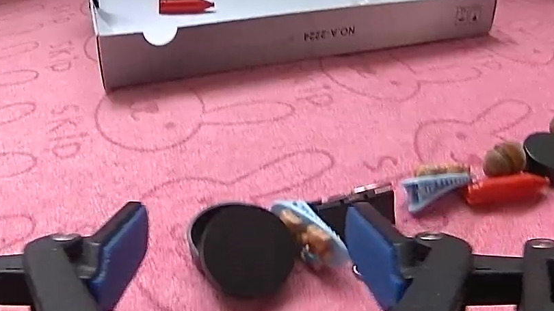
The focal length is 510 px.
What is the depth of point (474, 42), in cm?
36.8
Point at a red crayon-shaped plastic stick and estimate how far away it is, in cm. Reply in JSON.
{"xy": [168, 5], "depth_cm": 41.8}
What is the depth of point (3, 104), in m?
0.297
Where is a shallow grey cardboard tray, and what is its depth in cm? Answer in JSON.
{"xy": [403, 2], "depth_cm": 34.3}
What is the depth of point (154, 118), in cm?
28.0
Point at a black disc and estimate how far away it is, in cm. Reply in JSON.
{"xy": [552, 156], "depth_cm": 22.1}
